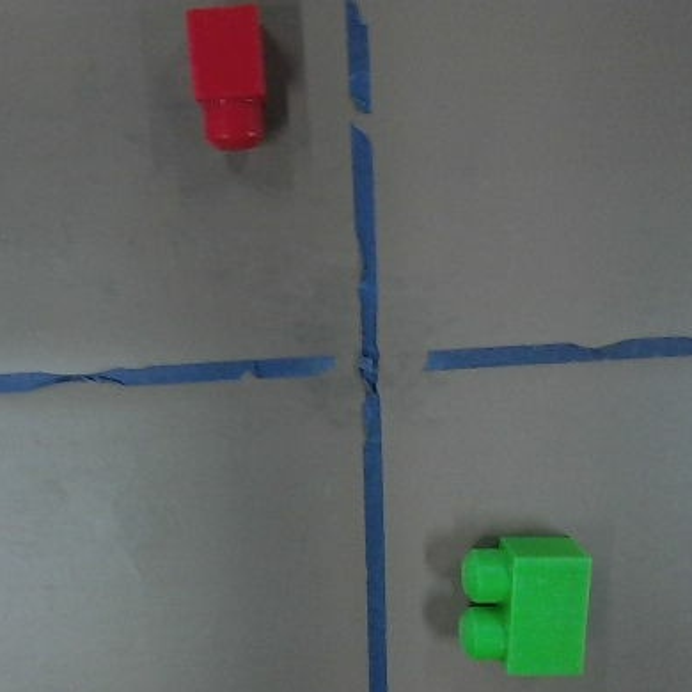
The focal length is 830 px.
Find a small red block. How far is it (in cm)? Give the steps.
Pixel: (228, 43)
Edges: (195, 82), (263, 74)
Span in the image = sqrt((263 - 195)^2 + (82 - 74)^2) = 68 px
Physical span: about 3.0 cm
Distance = focal length * physical span / span in the image = 830 * 3.0 / 68 = 36.6 cm
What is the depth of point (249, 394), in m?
0.418
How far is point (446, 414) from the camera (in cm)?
41.8
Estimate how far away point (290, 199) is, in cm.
39.7
